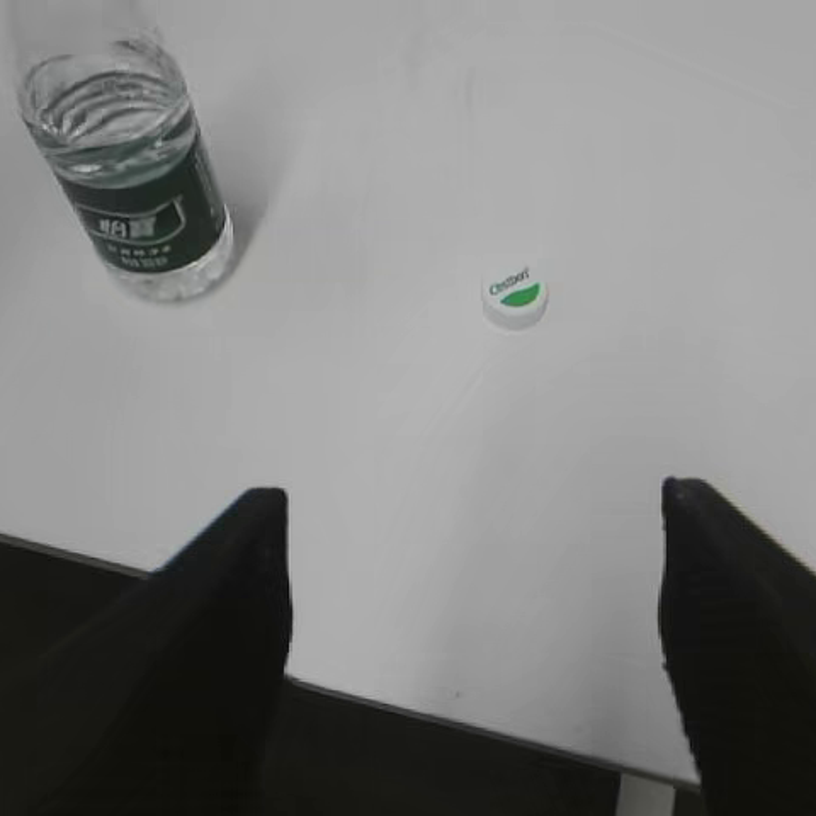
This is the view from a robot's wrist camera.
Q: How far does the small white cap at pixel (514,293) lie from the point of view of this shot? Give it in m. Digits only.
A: 0.381
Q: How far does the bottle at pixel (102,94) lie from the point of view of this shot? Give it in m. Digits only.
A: 0.290
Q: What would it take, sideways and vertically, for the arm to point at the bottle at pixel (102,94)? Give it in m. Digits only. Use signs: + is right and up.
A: -0.125, +0.042
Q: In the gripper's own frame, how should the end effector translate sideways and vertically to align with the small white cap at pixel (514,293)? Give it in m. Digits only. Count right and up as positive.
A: +0.021, -0.049
